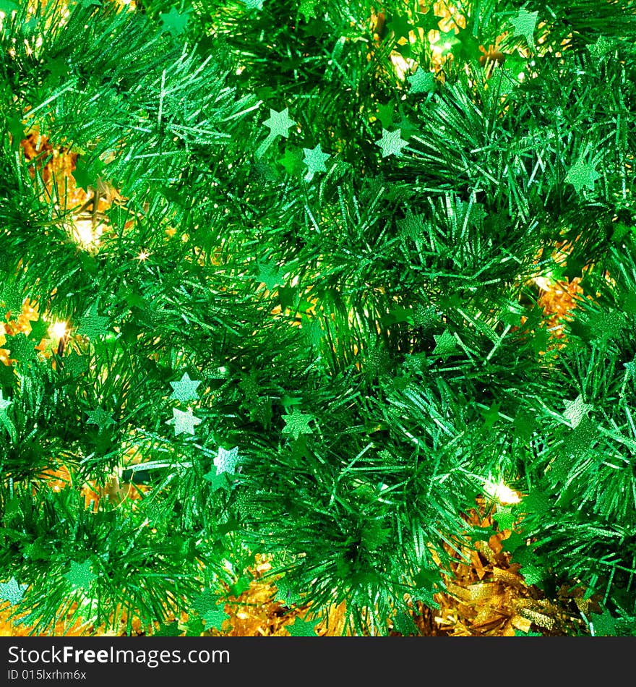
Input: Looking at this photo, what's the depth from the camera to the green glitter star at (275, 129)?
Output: 421 millimeters.
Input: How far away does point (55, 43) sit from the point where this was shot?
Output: 397 millimeters.
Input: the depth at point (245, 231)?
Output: 430 millimeters.
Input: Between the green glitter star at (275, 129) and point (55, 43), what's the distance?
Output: 90 millimeters.
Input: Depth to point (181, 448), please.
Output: 417 millimeters.
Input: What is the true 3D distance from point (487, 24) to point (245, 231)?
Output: 132 millimeters.
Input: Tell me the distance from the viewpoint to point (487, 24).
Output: 434 millimeters.
